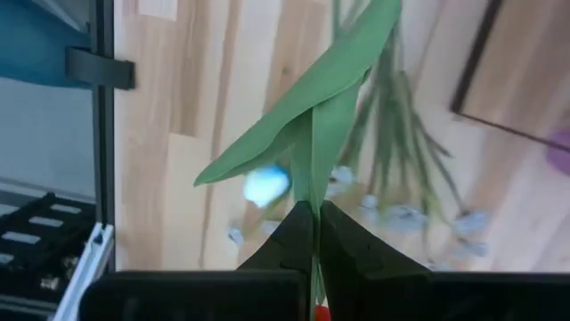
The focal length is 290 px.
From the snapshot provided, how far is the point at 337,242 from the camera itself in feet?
0.244

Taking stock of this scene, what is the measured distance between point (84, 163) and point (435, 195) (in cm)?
134.0

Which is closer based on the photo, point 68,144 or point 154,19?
point 154,19

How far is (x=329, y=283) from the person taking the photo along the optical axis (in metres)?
0.084

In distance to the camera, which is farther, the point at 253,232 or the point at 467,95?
the point at 253,232

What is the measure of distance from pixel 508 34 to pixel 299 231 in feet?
0.919

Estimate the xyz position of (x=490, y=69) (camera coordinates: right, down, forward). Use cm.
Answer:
(18.1, -8.2, 25.4)

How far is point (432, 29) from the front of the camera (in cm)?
24.5

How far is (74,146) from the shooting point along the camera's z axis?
1.168 metres

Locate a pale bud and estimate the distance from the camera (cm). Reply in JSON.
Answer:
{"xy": [265, 184], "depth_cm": 26.8}

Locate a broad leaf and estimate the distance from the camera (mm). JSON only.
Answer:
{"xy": [307, 107], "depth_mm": 92}

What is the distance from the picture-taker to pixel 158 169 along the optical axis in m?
0.297

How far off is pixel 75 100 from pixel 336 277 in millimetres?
1339

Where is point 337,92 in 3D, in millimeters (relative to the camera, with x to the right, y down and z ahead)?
(16, -22, 90)

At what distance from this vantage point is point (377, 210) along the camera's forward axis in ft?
0.967

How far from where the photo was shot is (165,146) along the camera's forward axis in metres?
0.288

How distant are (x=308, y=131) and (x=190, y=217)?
0.250m

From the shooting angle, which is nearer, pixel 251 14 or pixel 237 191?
pixel 251 14

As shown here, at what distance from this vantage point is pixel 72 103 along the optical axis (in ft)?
3.623
